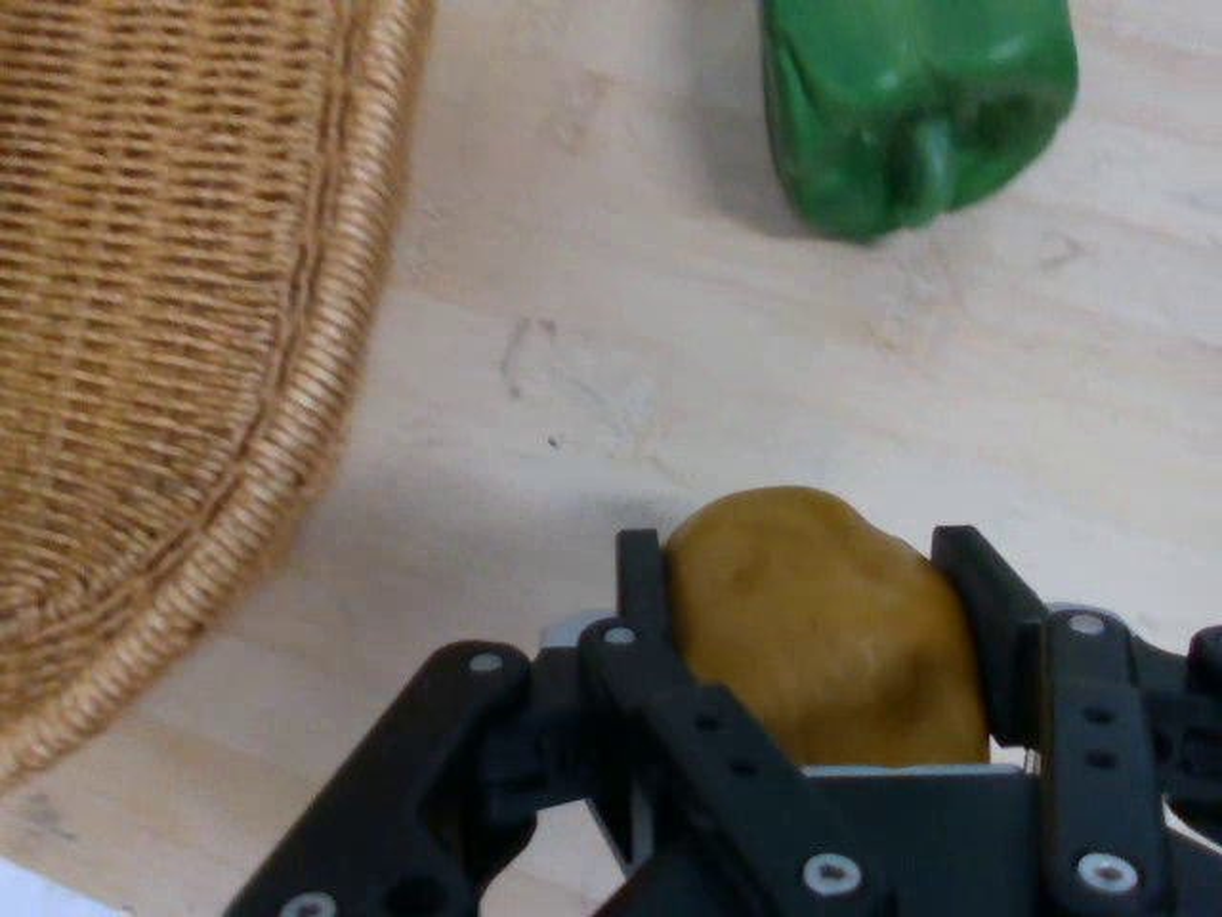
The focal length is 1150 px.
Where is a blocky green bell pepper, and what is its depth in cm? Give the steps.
Position in the image: (909, 106)
Endpoints: (768, 119), (1060, 119)
Apparent size = 1060 - 768 = 292 px
Actual size ≈ 6.1 cm
Distance = focal length × actual size / apparent size = 1150 × 6.1 / 292 = 24.0 cm
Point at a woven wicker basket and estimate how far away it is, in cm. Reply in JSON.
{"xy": [201, 151], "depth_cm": 30.1}
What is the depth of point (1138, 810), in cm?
10.2
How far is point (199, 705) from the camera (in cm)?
27.4
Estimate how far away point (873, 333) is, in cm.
27.4
